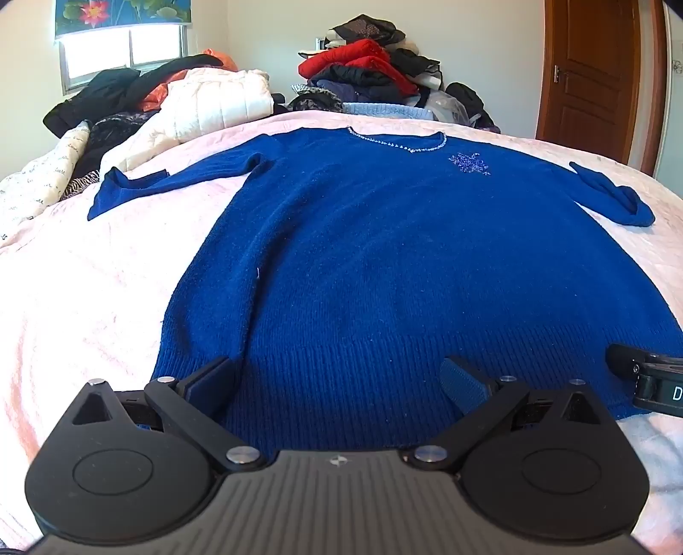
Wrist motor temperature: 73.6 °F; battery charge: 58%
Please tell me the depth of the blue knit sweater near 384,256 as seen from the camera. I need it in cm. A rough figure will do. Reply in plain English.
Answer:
Close to 21 centimetres.
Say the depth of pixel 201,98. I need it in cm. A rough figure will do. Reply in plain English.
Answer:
63 centimetres from the camera.
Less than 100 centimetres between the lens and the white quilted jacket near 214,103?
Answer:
Yes
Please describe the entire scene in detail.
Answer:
A long-sleeved blue sweater with a decorated neckline is spread out on a pale pink bed covering, with dark gripper jaws in the foreground. Piles of clothing rest toward the back of the bed. Behind them are pale walls, a window with a floral covering, and a brown door.
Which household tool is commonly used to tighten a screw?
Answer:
A screwdriver
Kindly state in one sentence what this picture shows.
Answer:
The picture shows a blue sweater laid out on a bed in front of a robotic gripper, with heaps of clothes behind it.
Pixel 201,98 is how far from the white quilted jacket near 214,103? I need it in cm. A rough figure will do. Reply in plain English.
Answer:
Roughly 4 centimetres in a straight line.
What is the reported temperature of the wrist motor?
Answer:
The wrist motor temperature is reported as 73.6 °F.
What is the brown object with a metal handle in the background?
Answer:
It is a wooden door.
